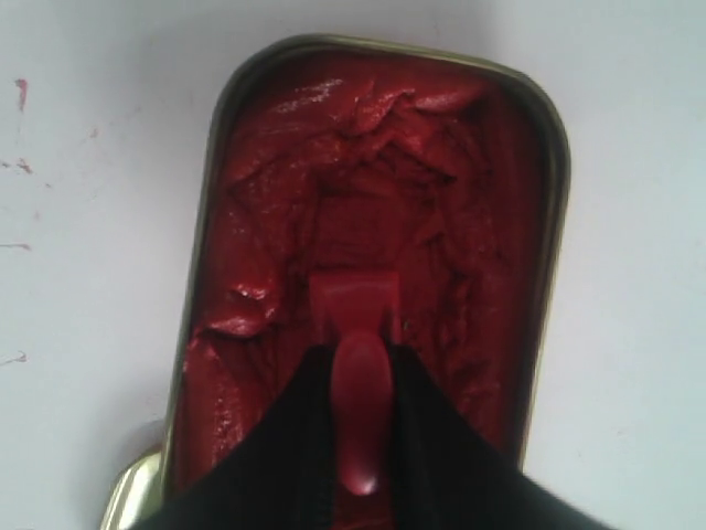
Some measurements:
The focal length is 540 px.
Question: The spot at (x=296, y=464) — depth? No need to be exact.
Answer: I'd say 73 millimeters.

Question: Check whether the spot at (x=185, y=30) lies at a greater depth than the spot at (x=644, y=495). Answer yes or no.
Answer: No

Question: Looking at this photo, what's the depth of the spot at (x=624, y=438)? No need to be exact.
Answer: The depth is 175 millimeters.

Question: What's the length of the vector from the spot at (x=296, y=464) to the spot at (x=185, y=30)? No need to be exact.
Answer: The distance is about 124 millimeters.

